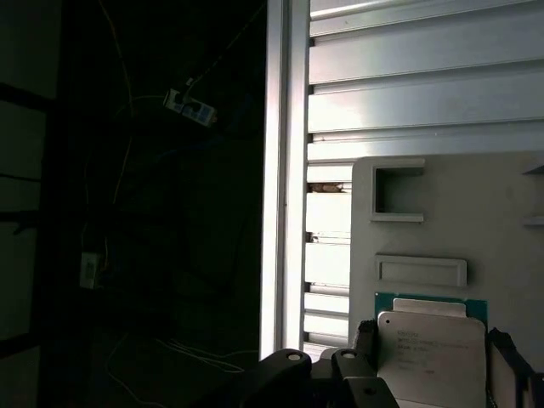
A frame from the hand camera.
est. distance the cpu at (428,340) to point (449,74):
16.2 cm
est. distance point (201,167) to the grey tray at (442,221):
109.3 cm
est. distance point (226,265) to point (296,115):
98.7 cm
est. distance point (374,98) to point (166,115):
120.1 cm
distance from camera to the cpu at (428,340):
15.6 cm
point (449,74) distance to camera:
21.1 cm
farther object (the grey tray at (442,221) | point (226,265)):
Point (226,265)
